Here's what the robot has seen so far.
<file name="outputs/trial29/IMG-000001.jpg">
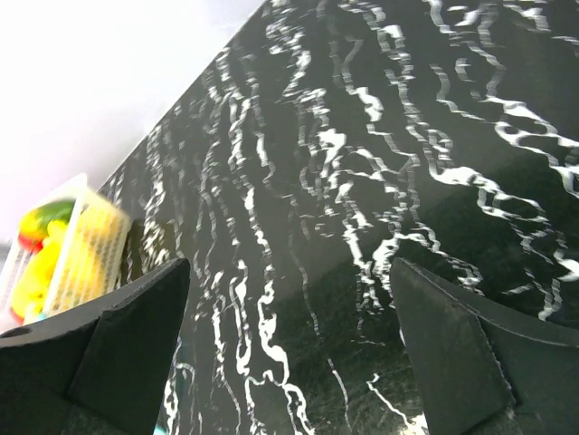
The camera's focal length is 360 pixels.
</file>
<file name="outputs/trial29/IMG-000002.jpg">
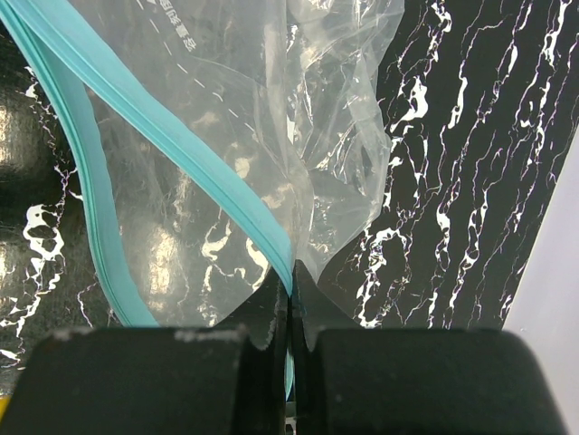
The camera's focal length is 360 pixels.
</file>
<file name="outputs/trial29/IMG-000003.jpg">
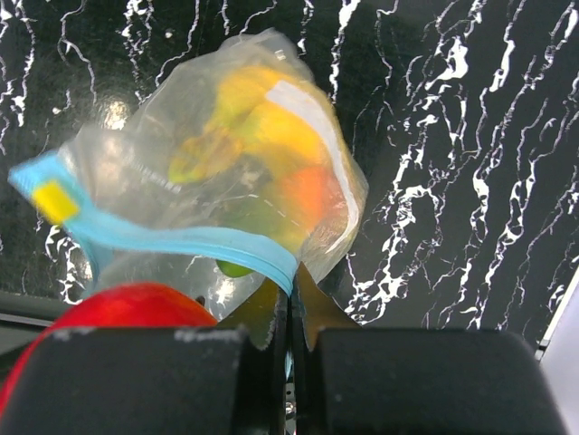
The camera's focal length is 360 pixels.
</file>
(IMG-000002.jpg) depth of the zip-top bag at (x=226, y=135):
288 millimeters.
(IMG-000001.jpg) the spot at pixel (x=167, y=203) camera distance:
568 millimeters.
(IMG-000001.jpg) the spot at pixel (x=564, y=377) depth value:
56 millimeters.
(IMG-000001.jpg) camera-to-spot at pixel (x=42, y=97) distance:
624 millimeters.
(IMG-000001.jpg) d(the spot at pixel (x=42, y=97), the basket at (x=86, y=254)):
310 millimeters.
